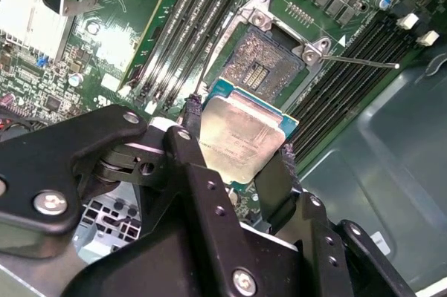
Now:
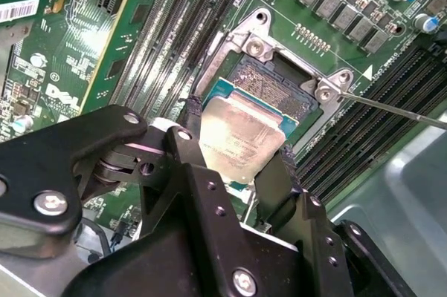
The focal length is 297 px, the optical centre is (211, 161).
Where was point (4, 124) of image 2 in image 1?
[60, 81]
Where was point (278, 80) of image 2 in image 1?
[275, 45]
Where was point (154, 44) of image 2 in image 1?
[183, 16]
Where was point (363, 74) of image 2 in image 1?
[338, 42]
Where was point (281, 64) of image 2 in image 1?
[277, 33]
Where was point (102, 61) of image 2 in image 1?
[149, 25]
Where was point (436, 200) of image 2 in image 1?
[391, 135]
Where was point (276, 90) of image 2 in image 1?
[273, 54]
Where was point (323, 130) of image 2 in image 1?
[309, 87]
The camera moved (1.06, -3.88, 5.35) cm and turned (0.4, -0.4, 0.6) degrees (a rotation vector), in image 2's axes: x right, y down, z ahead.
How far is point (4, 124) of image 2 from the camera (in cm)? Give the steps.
In image 1: (60, 81)
Lens distortion: small
Corrected for the turn = (60, 81) rotated by (-0.4, 0.4, -0.6) degrees = (62, 85)
Parallax in x = 62 - 4 = 58 px
Pixels from centre = 62 - 211 = -149 px
Depth = (focal length * move right - pixels from centre * move ahead) / parallax = (297 * 1.06 - (-149) * 5.35) / 58 = (314.82 - (-797.15)) / 58 = 1111.97 / 58 = 19.2 cm
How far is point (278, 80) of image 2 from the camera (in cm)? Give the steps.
In image 1: (275, 45)
Lens distortion: small
Corrected for the turn = (275, 45) rotated by (-0.4, 0.4, -0.6) degrees = (276, 47)
Parallax in y = 47 - 80 = -33 px
Pixels from centre = 47 - 161 = -114 px
Depth = (focal length * move down - pixels from centre * move ahead) / parallax = (297 * (-3.88) - (-114) * 5.35) / (-33) = (-1152.36 - (-609.9)) / (-33) = -542.46 / (-33) = 16.4 cm
